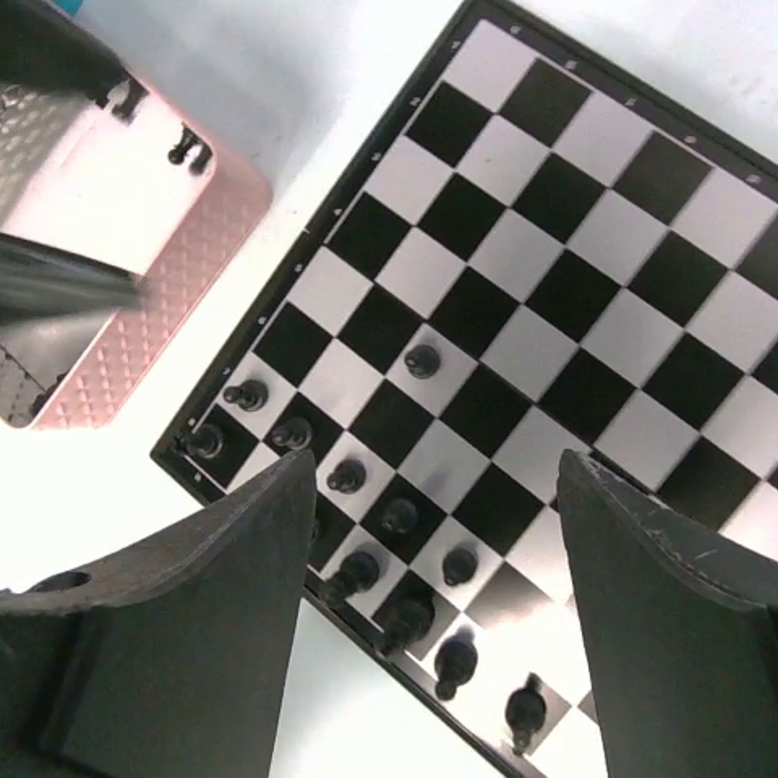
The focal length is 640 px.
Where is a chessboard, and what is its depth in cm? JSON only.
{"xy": [547, 266], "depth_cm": 27.9}
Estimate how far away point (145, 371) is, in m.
0.335
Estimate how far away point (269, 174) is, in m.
0.326
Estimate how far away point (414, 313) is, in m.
0.292
